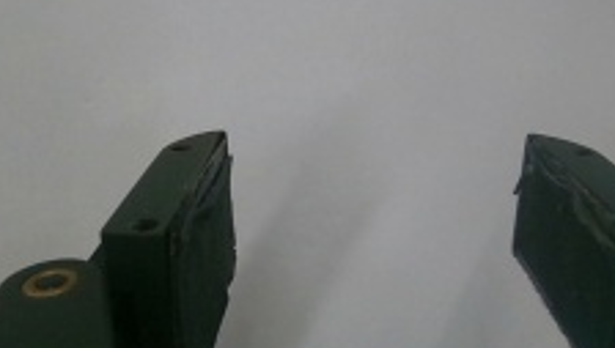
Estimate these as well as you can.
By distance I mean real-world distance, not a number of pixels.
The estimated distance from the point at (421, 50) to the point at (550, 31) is 4.4 centimeters.
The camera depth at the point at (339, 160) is 15.6 centimeters.
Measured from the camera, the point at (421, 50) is 17.0 centimeters away.
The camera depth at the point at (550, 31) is 18.0 centimeters.
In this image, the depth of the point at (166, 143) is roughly 14.9 centimeters.
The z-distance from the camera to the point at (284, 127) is 15.6 centimeters.
